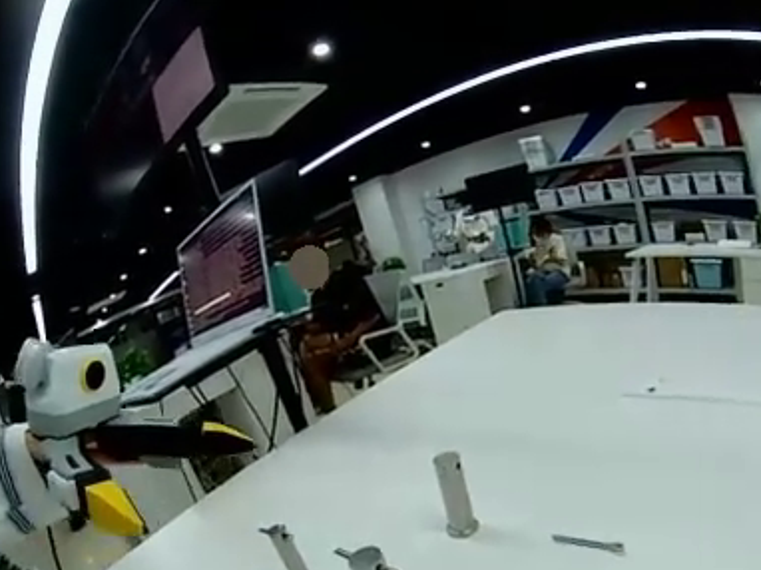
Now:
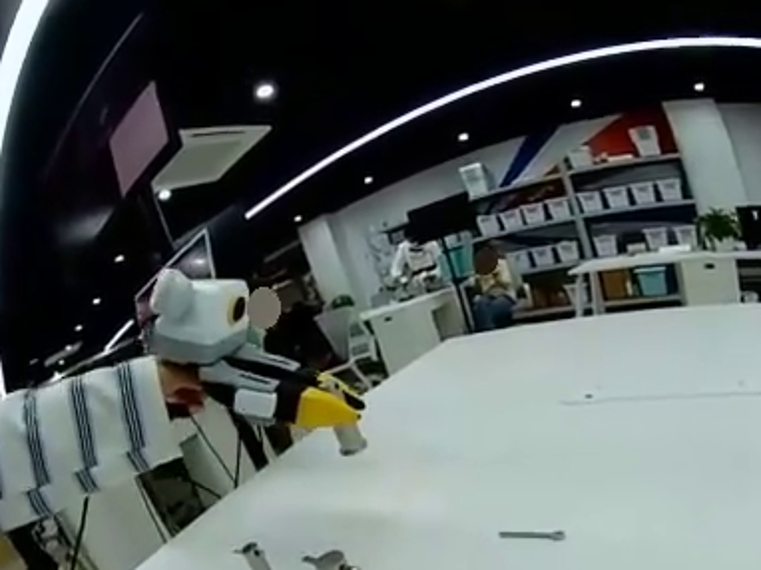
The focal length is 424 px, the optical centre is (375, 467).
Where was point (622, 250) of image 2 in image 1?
[680, 237]
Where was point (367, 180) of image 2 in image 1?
[424, 144]
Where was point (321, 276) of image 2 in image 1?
[373, 236]
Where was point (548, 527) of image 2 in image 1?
[604, 535]
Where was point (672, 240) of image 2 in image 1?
[731, 234]
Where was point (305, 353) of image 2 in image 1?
[353, 313]
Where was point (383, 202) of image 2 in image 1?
[441, 167]
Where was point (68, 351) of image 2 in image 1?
[112, 299]
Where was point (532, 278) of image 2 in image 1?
[588, 256]
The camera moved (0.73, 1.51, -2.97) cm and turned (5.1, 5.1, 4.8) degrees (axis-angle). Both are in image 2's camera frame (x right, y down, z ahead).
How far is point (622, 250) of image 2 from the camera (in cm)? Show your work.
In image 1: (680, 237)
Lens distortion: too large to triangulate
Depth ≈ 405.7 cm
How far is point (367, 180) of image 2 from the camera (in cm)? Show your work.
In image 1: (424, 144)
Lens distortion: too large to triangulate
Depth ≈ 520.8 cm
